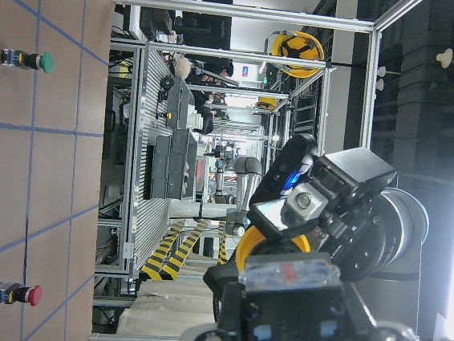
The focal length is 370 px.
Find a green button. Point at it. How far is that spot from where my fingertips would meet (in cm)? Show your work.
Where the fingertips would meet: at (287, 303), depth ~ 16.0 cm
Green button: at (46, 59), depth ~ 70.9 cm
Forward = object depth - fingertip depth = 70.9 - 16.0 = 54.9 cm
Right of the fingertips ~ -41.7 cm
Down from the fingertips ~ -26.8 cm
Straight-line distance = sqrt(forward**2 + right**2 + down**2) = sqrt(54.9**2 + (-41.7)**2 + (-26.8)**2) = 74.0 cm
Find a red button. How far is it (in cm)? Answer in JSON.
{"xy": [36, 293], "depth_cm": 72.7}
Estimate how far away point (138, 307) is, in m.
2.17
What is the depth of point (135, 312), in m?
2.13
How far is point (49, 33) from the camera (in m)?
0.84
